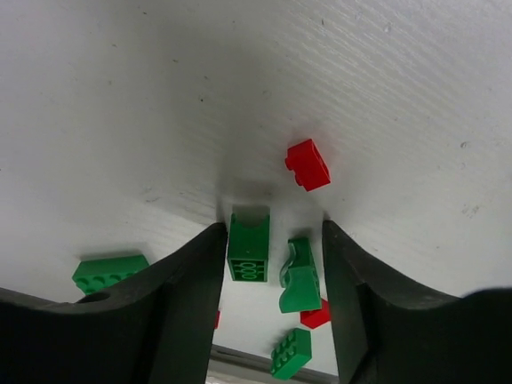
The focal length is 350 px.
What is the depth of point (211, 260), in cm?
11.8
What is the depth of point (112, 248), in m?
0.16
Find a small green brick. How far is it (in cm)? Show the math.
Position in the image: (247, 250)
Endpoints: (227, 247), (268, 249)
Size in pixels = √((268 − 227)² + (249 − 247)²) = 41 px
Actual size ≈ 1.6 cm
Depth = focal length × actual size / size in pixels = 350 × 1.6 / 41 = 13.7 cm
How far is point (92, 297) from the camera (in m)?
0.07
